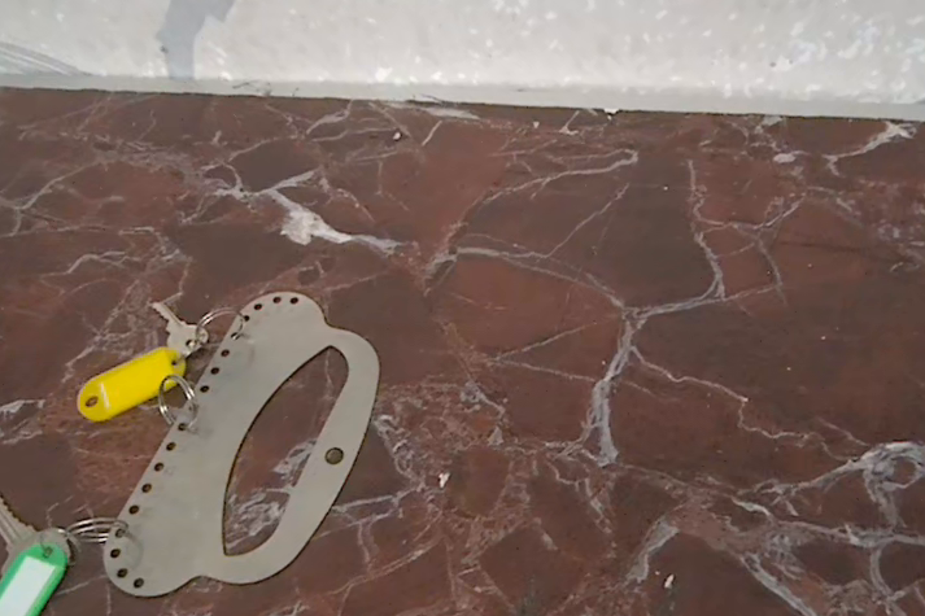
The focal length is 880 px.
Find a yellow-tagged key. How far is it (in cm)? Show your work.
Pixel: (130, 384)
Edges: (79, 408), (185, 359)
Apparent span = sqrt((185 - 79)**2 + (408 - 359)**2) = 117 px
Physical span ~ 5.1 cm
Depth = focal length * physical span / apparent span = 880 * 5.1 / 117 = 38.4 cm
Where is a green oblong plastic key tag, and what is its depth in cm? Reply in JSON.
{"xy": [35, 568], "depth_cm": 34.9}
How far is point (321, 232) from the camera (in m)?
0.461
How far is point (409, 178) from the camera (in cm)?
48.3
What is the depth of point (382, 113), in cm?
51.6
